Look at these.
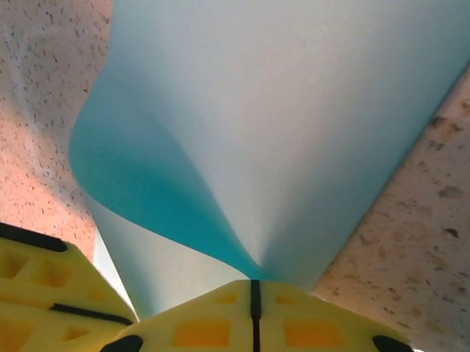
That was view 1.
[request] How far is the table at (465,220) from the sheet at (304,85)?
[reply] 41 mm
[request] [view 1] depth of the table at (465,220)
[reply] 63 mm
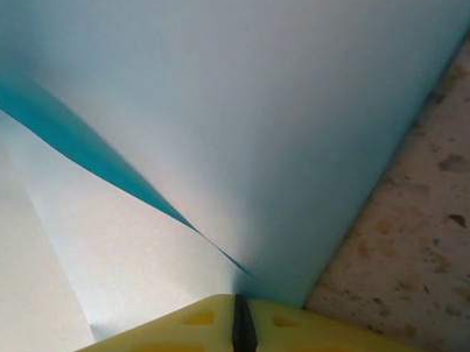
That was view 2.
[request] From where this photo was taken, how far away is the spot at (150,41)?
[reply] 80 mm
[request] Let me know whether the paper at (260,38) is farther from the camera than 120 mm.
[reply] nope
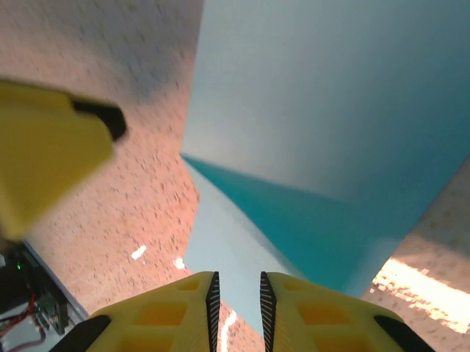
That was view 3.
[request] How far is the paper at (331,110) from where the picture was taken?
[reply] 113 mm
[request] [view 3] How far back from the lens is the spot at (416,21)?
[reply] 90 mm
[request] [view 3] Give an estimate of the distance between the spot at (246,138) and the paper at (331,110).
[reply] 43 mm
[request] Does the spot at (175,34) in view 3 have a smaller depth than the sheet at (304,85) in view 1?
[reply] nope
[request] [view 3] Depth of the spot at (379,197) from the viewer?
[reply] 109 mm
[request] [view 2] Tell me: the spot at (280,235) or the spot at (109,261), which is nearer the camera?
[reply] the spot at (280,235)
